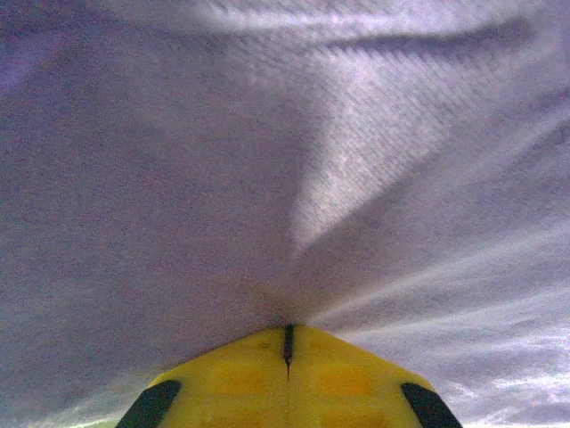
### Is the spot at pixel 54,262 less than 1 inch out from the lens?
No.

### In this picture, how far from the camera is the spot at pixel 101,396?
~4.1 inches.

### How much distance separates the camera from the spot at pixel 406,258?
~3.0 inches.

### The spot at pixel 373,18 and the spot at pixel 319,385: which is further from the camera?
The spot at pixel 319,385.

